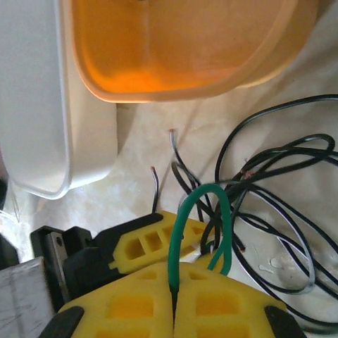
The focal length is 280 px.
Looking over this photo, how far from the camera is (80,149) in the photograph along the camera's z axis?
239 millimetres

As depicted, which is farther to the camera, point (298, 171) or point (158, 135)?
point (158, 135)

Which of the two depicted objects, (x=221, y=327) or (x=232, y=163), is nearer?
(x=221, y=327)

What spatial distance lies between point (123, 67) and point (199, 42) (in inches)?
2.50

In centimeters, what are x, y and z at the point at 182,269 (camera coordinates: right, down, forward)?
(0.4, 3.0, 8.3)

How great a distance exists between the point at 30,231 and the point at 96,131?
1.046 feet

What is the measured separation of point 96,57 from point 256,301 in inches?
7.89

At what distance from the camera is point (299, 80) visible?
16.8cm

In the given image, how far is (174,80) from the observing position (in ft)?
0.734

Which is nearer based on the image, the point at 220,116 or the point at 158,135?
the point at 220,116

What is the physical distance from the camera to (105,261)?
145 mm

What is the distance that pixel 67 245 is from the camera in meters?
0.172

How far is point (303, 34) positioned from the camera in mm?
150

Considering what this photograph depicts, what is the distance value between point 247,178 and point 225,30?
0.104 m

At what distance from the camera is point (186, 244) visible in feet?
0.497

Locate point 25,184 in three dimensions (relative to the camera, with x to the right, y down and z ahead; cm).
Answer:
(-16.0, 1.7, 30.7)

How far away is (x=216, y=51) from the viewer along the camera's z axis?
19.8 centimetres
